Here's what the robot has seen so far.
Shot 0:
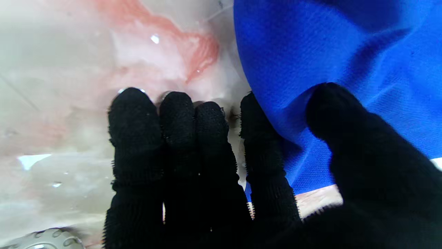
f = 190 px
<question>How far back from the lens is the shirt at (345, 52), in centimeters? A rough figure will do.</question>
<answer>9</answer>
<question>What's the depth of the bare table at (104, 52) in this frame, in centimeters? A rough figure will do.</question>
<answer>8</answer>
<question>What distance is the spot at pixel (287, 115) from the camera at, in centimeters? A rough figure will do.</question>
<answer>9</answer>
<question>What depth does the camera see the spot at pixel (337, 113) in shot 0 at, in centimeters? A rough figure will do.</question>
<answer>7</answer>
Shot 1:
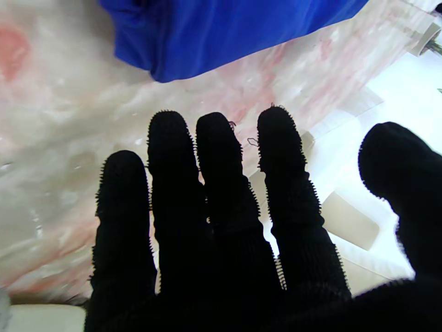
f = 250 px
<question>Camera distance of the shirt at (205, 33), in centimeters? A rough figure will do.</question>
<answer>13</answer>
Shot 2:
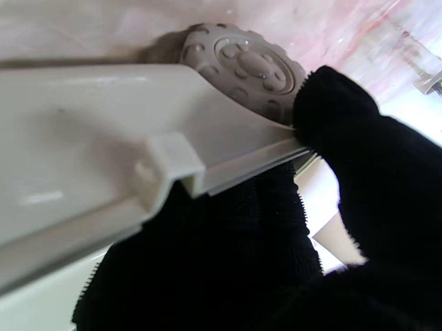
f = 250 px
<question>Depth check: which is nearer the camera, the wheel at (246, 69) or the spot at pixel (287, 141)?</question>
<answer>spot at pixel (287, 141)</answer>
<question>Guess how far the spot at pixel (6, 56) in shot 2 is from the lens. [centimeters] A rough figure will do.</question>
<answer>7</answer>
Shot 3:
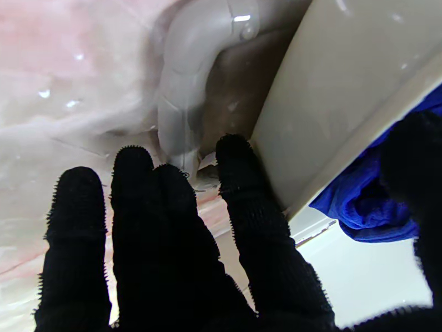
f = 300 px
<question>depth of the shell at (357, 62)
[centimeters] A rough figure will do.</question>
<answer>8</answer>
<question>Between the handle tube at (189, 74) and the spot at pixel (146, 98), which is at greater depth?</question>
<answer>spot at pixel (146, 98)</answer>
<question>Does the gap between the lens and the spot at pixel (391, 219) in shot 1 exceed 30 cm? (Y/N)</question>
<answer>Y</answer>
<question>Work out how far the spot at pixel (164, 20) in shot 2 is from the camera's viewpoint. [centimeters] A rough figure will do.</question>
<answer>9</answer>
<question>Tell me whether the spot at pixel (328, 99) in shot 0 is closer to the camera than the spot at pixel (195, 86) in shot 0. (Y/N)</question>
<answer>Y</answer>
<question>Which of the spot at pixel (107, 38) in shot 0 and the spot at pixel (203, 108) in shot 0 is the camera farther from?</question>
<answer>spot at pixel (203, 108) in shot 0</answer>
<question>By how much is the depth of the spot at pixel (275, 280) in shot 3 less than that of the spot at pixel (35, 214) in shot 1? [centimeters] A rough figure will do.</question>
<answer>10</answer>
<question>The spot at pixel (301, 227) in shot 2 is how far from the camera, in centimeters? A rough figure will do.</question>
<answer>9</answer>
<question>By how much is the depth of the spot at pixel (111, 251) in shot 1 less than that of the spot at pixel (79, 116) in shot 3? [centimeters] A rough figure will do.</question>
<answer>3</answer>
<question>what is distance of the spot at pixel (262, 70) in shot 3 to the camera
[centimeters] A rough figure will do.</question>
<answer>14</answer>
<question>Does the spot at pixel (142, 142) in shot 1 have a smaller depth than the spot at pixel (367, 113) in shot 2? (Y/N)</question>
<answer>N</answer>
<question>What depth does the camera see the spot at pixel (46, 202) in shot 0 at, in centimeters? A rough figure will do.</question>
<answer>12</answer>
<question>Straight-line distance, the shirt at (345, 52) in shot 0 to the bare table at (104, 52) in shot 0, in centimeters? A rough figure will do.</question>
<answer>11</answer>
